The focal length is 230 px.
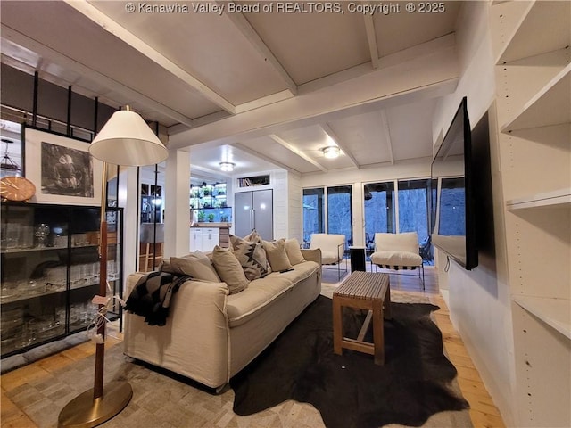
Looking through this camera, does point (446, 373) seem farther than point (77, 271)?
No

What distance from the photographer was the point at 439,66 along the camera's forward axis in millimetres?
1873

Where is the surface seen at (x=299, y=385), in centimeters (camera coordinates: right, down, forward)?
(9, 111, 150)

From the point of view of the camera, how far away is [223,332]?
147cm

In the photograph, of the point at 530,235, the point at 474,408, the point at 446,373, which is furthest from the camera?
the point at 446,373

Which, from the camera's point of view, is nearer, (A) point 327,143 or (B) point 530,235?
(B) point 530,235

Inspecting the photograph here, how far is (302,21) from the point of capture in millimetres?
1684

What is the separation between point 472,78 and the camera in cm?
152

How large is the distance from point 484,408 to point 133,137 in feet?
8.16

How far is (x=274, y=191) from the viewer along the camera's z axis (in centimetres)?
625

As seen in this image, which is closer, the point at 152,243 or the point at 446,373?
the point at 446,373

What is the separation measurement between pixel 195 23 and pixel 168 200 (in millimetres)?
2298

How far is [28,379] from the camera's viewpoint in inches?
64.1

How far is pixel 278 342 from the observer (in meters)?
2.04

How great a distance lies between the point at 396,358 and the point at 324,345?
0.56 metres

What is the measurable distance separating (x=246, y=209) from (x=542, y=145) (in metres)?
5.98

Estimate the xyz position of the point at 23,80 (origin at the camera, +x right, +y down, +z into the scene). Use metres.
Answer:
(-2.42, -1.23, 2.15)

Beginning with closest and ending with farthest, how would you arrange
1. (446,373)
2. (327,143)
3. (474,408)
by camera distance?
(474,408) < (446,373) < (327,143)

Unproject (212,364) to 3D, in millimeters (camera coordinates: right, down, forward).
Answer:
(-448, 927, 1436)

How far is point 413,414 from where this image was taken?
1274mm

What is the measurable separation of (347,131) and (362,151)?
3.96ft

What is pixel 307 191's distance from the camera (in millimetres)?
6840

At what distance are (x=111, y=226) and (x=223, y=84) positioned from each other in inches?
77.0
